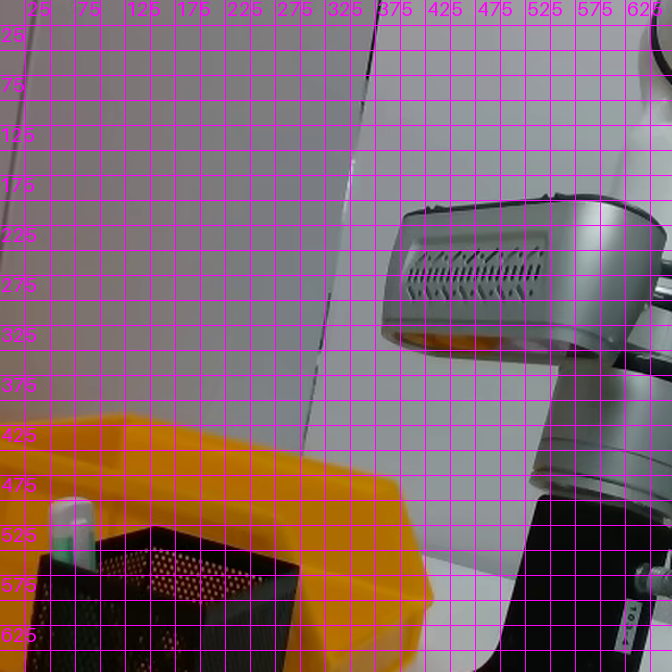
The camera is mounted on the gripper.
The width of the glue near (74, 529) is 16 millimetres.
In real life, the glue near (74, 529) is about 25 millimetres long.
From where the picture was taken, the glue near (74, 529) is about 384 millimetres away.
